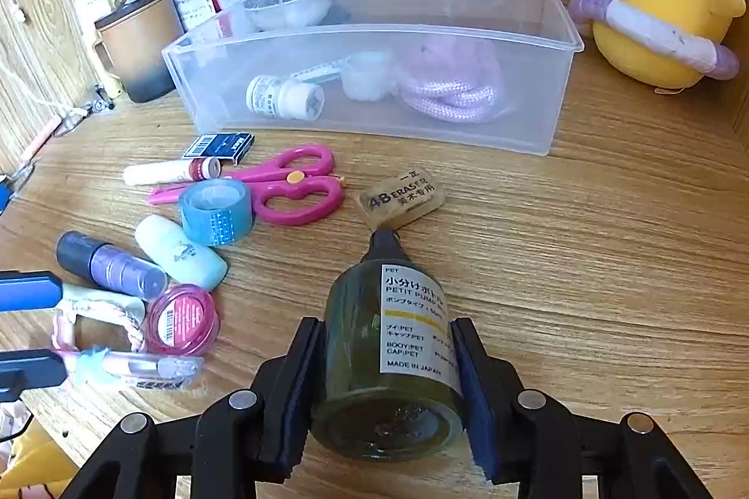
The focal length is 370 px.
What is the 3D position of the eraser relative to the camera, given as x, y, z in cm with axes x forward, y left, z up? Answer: (17.5, -0.8, 1.8)
